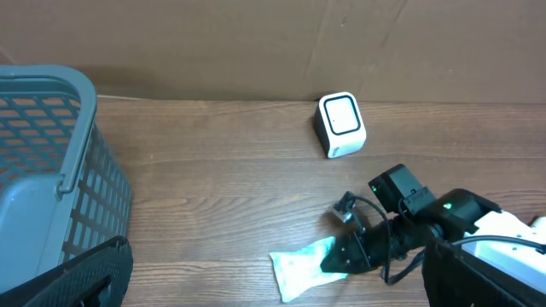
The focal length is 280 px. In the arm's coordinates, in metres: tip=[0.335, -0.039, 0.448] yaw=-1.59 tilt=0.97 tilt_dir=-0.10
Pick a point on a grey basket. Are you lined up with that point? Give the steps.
Grey basket: at (65, 188)
Going straight down, the gripper lands at: (245, 296)
Offset right in the picture ≈ -0.201 m
Offset up in the picture ≈ 0.091 m
Picture right, in the arm's axes = (cos(yaw), sin(yaw)) = (cos(-1.59), sin(-1.59)) = (-0.019, -1.000)
Picture up, in the arm's axes = (-sin(yaw), cos(yaw)) = (1.000, -0.019)
Move = offset right · picture right + offset up · picture up = -0.201 · (-0.019, -1.000) + 0.091 · (1.000, -0.019) = (0.095, 0.199) m
Target = tip + move = (0.335, -0.039) + (0.095, 0.199) = (0.430, 0.160) m
Length of the move = √(0.095² + 0.199²) = 0.221 m
Lined up (within 0.02 m)? 0.221 ≥ 0.02, so no
